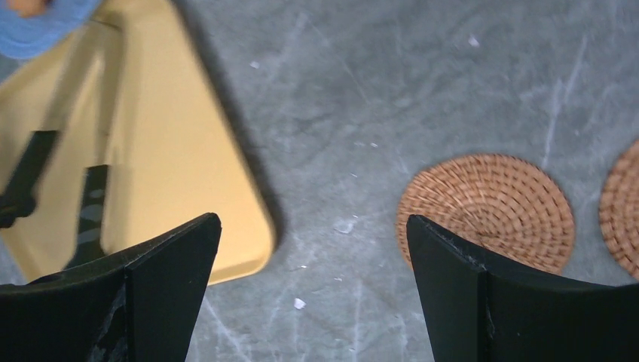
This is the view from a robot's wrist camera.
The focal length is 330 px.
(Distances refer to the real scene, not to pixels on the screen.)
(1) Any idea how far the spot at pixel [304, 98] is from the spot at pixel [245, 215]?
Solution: That's roughly 3.9 inches.
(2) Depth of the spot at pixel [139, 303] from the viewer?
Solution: Estimated at 3.3 inches.
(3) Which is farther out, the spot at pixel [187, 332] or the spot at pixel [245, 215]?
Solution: The spot at pixel [245, 215].
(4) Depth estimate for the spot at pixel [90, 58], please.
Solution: I'd estimate 10.1 inches.
